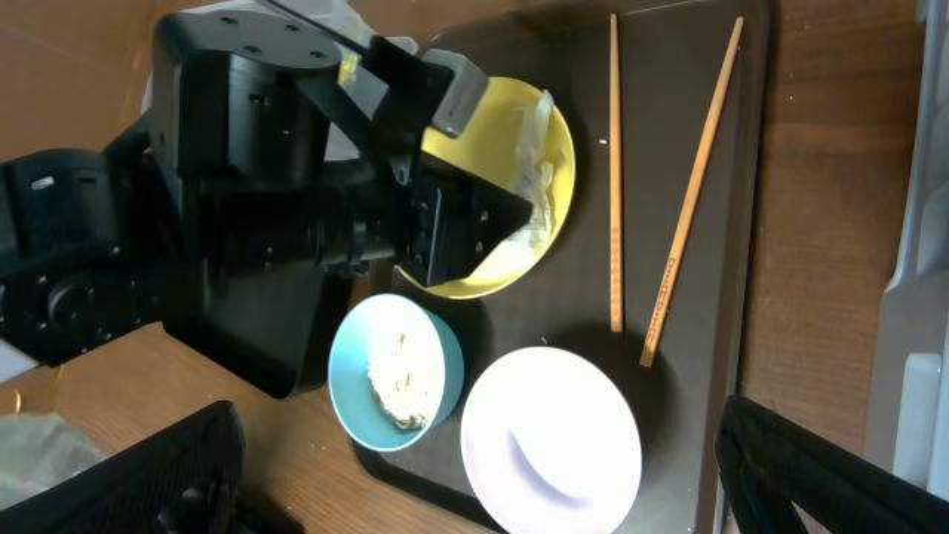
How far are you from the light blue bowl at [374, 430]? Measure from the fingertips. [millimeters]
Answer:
327
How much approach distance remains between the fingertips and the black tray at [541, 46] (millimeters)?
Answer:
363
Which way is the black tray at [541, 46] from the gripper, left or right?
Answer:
right
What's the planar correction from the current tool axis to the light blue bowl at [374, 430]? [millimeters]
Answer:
left: 80 and down: 218
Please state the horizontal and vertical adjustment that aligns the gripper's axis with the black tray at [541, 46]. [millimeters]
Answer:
right: 57 and up: 70
